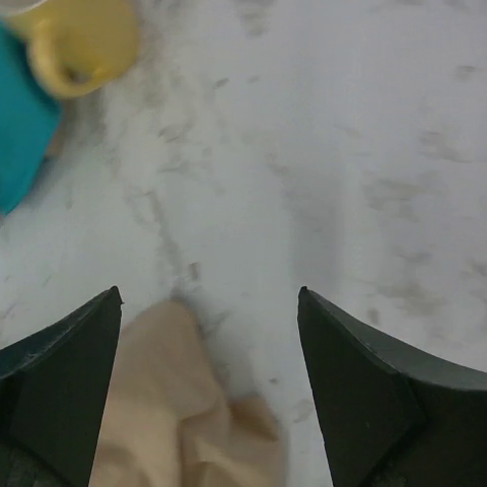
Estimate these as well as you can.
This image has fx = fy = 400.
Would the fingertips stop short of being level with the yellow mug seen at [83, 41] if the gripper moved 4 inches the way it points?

Yes.

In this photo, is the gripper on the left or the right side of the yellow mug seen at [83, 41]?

Right.

